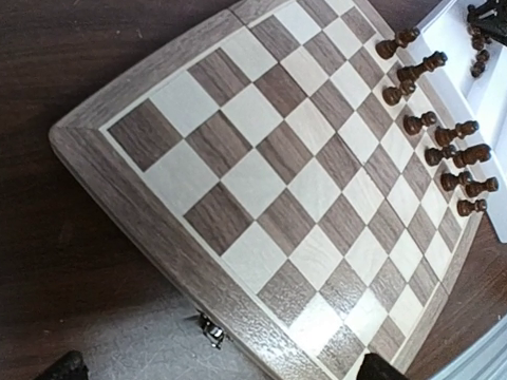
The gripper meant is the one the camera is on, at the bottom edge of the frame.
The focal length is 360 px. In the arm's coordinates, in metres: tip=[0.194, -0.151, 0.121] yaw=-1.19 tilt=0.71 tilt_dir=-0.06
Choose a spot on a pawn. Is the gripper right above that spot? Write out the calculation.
Pawn: pixel (413, 124)
Where the gripper would land: (156, 320)
Offset right in the picture ≈ 0.190 m
Offset up in the picture ≈ 0.139 m
Picture right, in the arm's axes = (cos(yaw), sin(yaw)) = (cos(-1.19), sin(-1.19)) = (0.372, -0.928)
Picture up, in the arm's axes = (-sin(yaw), cos(yaw)) = (0.928, 0.372)
Move = offset right × picture right + offset up × picture up = 0.190 × (0.372, -0.928) + 0.139 × (0.928, 0.372) = (0.200, -0.125) m
Goal = tip + move = (0.194, -0.151) + (0.200, -0.125) = (0.394, -0.276) m
Length of the move = √(0.200² + (-0.125)²) = 0.236 m
Lined up (within 0.02 m)? 0.236 ≥ 0.02, so no
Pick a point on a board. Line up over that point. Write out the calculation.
Board: pixel (248, 154)
Where the gripper would land: (156, 320)
Offset right in the picture ≈ 0.046 m
Offset up in the picture ≈ 0.097 m
Picture right, in the arm's axes = (cos(yaw), sin(yaw)) = (cos(-1.19), sin(-1.19)) = (0.372, -0.928)
Picture up, in the arm's axes = (-sin(yaw), cos(yaw)) = (0.928, 0.372)
Move = offset right × picture right + offset up × picture up = 0.046 × (0.372, -0.928) + 0.097 × (0.928, 0.372) = (0.107, -0.007) m
Goal = tip + move = (0.194, -0.151) + (0.107, -0.007) = (0.301, -0.158) m
Length of the move = √(0.107² + (-0.007)²) = 0.107 m
Already lined up (within 0.02 m)? 0.107 ≥ 0.02, so no
